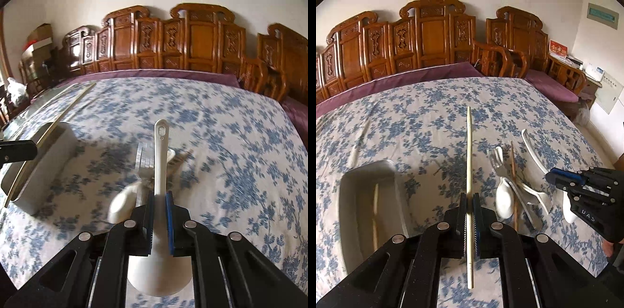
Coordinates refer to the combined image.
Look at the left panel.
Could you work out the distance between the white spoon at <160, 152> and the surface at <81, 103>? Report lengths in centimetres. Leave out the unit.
47.5

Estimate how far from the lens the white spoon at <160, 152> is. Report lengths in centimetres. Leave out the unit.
13.6

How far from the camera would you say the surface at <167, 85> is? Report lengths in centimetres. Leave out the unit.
48.7

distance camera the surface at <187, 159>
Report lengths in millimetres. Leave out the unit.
249

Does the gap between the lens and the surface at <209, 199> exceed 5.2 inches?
yep

